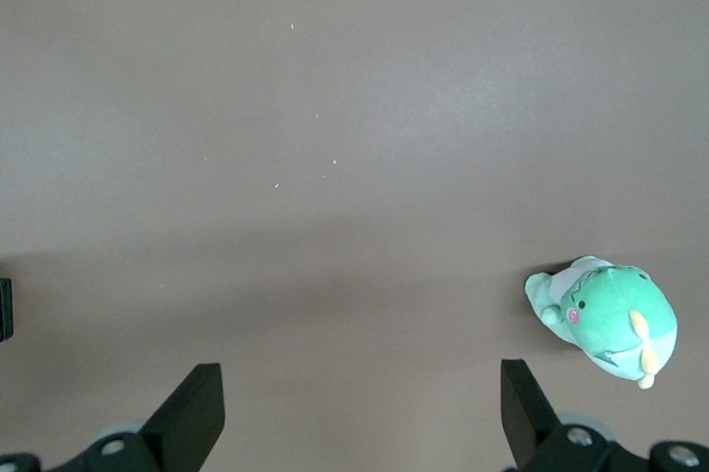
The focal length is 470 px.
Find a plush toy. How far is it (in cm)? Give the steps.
Position in the image: (605, 306)
Edge pixels: (559, 273), (670, 354)
Apparent size = √((670 − 559)² + (354 − 273)²) = 137 px
True size ≈ 14.4 cm
Depth = focal length × true size ÷ apparent size = 470 × 14.4 ÷ 137 = 49.4 cm
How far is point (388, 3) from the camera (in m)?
0.585
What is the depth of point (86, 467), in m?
0.099
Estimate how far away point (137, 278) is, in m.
0.622
